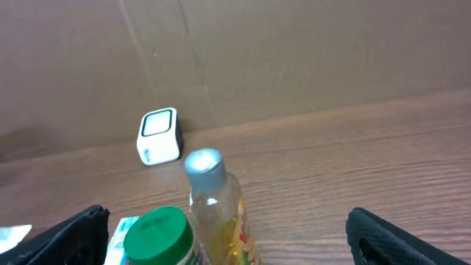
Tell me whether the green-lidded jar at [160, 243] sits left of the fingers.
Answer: yep
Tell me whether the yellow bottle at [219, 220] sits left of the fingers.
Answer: yep
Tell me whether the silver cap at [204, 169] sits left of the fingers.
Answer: yep
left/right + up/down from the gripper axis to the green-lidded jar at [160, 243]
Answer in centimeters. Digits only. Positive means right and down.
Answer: -7, 12
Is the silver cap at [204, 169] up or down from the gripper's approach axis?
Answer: down
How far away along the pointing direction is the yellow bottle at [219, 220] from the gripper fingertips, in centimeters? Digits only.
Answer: 7
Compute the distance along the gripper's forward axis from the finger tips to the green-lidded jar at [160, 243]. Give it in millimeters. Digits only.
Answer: 91
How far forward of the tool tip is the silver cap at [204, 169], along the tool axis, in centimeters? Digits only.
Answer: 8
